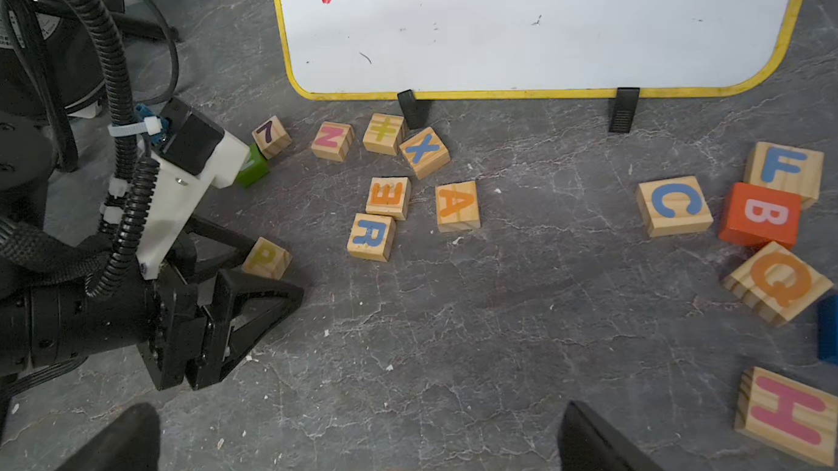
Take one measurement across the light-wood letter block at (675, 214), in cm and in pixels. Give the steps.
Physical size ≈ 3.2 cm
Edge pixels: (671, 179), (678, 234)
Apparent size = √((678 − 671)² + (234 − 179)²) = 55 px
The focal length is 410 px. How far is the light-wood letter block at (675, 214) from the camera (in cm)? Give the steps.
Depth = focal length × physical size ÷ apparent size = 410 × 3.2 ÷ 55 = 23.9 cm
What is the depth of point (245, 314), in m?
0.31
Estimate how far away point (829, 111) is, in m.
0.25
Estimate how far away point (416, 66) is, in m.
0.33
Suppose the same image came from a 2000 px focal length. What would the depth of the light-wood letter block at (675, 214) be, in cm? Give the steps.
Depth = focal length × physical size ÷ apparent size = 2000 × 3.2 ÷ 55 = 116.4 cm
